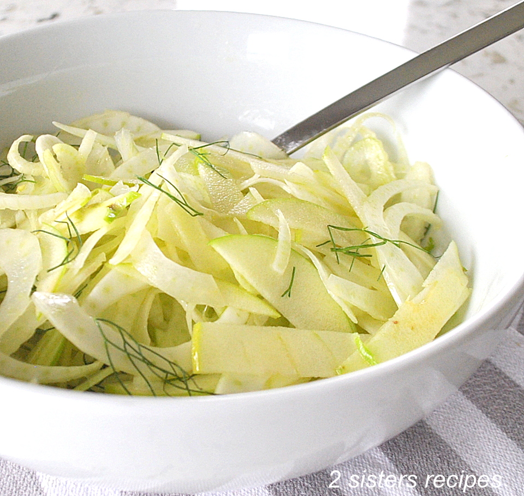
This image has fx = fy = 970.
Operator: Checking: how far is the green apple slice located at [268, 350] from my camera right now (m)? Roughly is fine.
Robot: 0.35 metres
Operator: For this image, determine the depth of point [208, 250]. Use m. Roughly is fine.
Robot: 0.39 metres
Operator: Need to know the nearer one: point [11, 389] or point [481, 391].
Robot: point [11, 389]
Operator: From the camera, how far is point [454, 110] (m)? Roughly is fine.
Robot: 0.46 metres
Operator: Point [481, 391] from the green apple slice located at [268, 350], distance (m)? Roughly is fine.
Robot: 0.11 metres
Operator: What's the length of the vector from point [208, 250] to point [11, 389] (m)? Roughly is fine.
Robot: 0.12 metres
